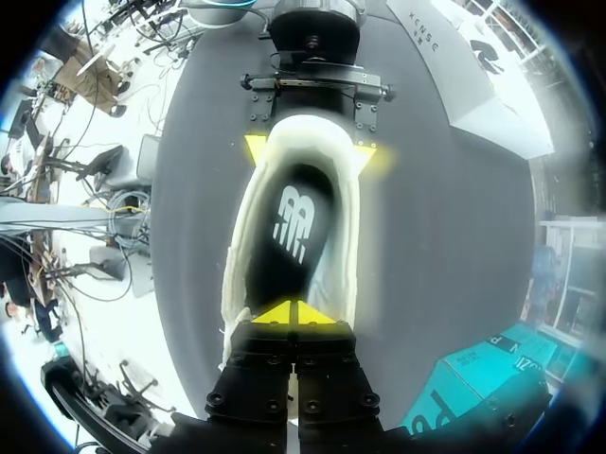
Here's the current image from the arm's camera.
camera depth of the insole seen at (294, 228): 16.1 cm
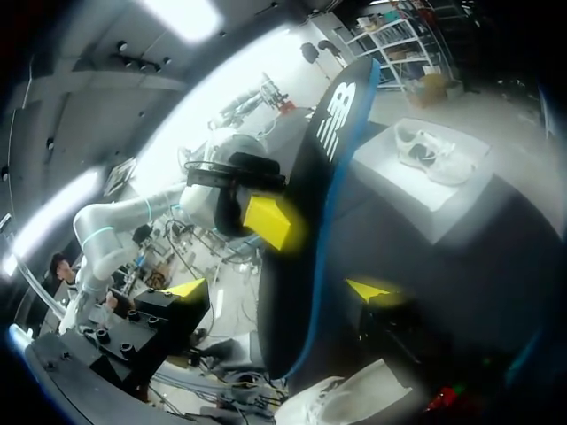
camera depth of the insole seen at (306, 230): 9.8 cm
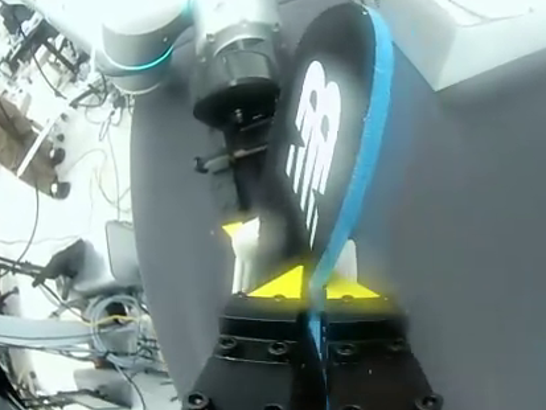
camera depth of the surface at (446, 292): 21.0 cm
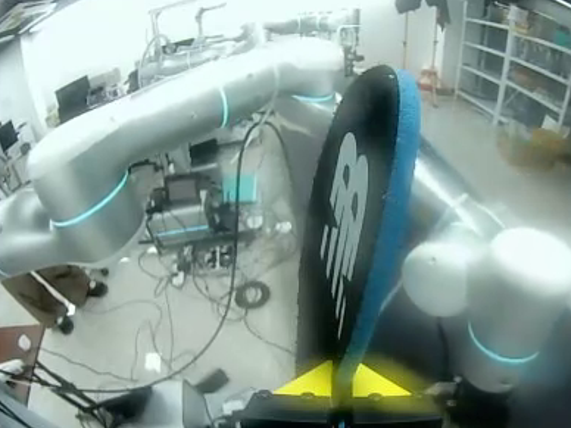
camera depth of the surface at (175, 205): 198.2 cm
